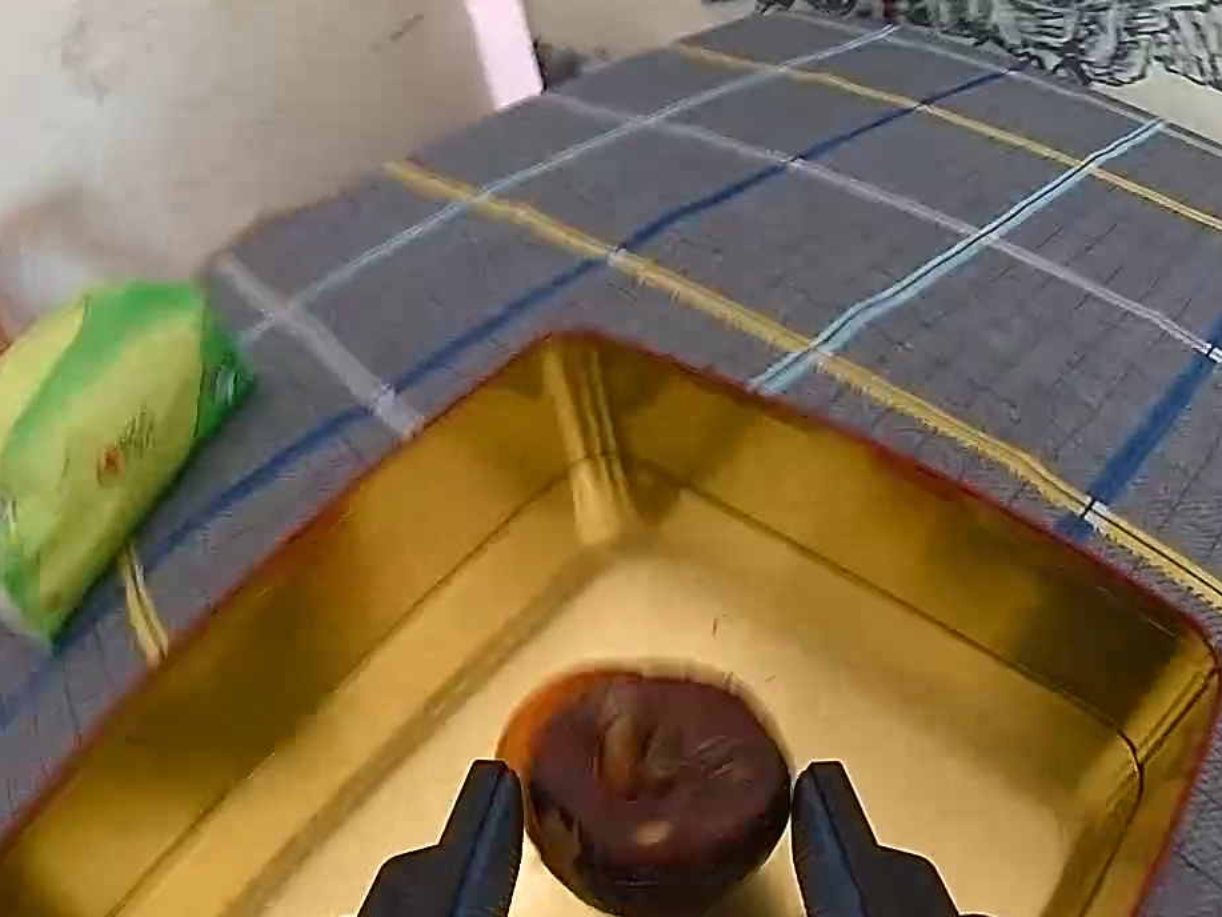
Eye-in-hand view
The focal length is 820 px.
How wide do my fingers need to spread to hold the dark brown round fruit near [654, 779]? About 0.037 m.
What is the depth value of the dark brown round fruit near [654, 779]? About 0.107 m.
